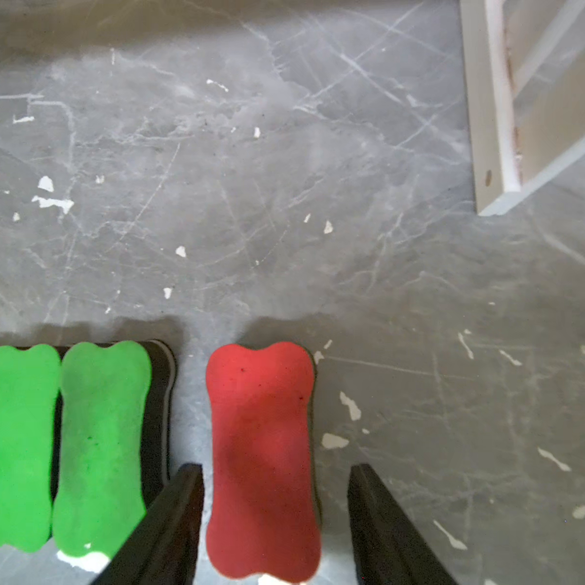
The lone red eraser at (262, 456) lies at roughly 11 cm from the camera.
